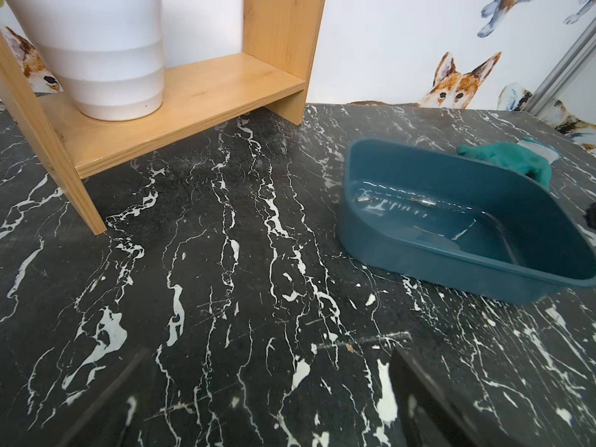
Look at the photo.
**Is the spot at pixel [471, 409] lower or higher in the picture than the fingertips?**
lower

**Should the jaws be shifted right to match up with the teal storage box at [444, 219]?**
yes

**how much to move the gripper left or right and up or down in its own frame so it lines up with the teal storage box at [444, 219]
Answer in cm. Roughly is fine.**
23 right, then 6 down

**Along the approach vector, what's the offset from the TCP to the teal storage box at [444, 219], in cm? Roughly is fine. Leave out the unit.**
24

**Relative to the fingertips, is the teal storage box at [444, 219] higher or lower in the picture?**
higher

